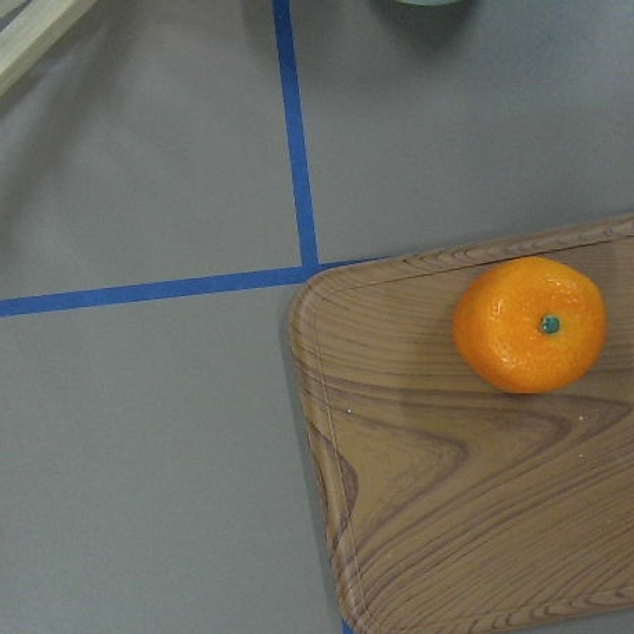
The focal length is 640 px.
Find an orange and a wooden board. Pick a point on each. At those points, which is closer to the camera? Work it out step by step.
Orange: pixel (530, 317), depth: about 32.1 cm
Wooden board: pixel (490, 511), depth: about 36.1 cm
Depths: 32.1 < 36.1
Closer to the camera: orange
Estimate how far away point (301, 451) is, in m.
0.376
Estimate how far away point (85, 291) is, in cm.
38.4
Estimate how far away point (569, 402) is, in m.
0.366
